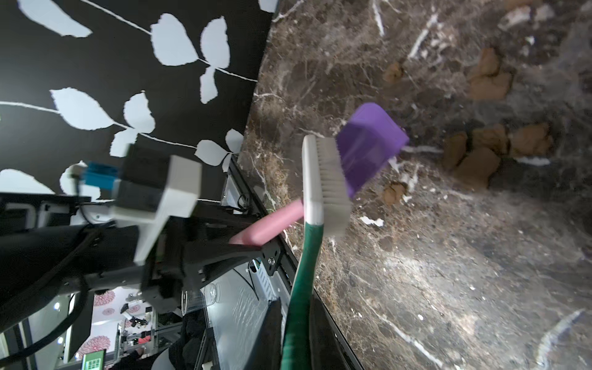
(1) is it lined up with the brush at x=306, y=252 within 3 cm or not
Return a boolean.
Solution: True
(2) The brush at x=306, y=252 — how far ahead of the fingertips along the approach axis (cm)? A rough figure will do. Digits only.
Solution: 2
